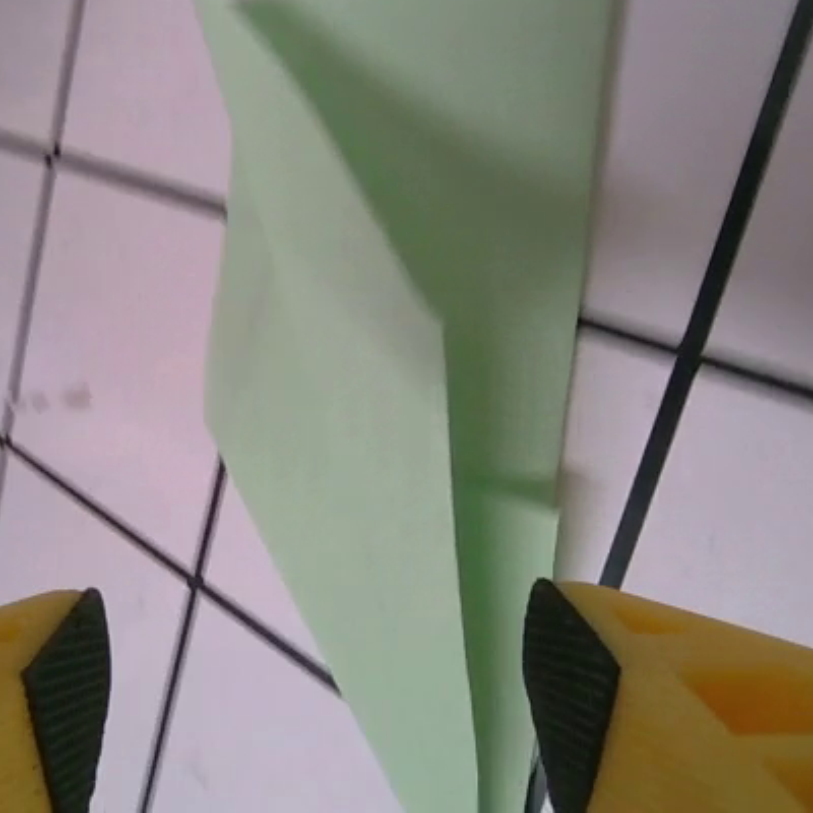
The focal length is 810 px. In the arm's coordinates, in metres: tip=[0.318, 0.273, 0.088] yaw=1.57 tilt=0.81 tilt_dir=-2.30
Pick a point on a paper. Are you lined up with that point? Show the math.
Paper: at (415, 116)
Where the gripper would land, going straight down: (571, 520)
Gap right in the image ~ -0.030 m
Gap up in the image ~ 0.085 m
Image right, in the arm's axes = (cos(yaw), sin(yaw)) = (cos(1.57), sin(1.57)) = (0.001, 1.000)
Image up, in the arm's axes = (-sin(yaw), cos(yaw)) = (-1.000, 0.001)
Move = gap right * image right + gap up * image up = -0.030 * (0.001, 1.000) + 0.085 * (-1.000, 0.001) = (-0.085, -0.030) m
Target = tip + move = (0.318, 0.273) + (-0.085, -0.030) = (0.233, 0.243) m
Distance to move = sqrt((-0.085)**2 + (-0.030)**2) = 0.090 m
Lined up (within 0.02 m)? 0.090 >= 0.02, so no
